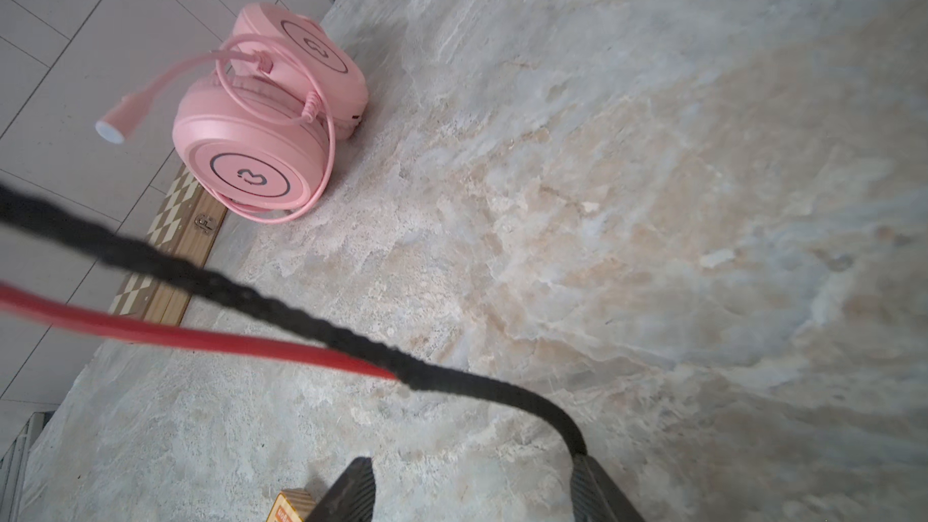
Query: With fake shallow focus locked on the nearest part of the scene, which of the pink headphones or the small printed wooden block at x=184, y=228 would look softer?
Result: The small printed wooden block.
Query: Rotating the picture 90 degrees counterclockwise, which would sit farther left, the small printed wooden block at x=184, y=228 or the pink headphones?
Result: The pink headphones.
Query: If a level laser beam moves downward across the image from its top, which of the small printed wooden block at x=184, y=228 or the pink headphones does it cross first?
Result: The pink headphones.
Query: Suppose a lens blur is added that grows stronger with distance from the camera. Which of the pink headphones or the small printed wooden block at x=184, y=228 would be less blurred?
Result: The pink headphones.
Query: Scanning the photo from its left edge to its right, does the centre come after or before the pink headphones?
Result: After.
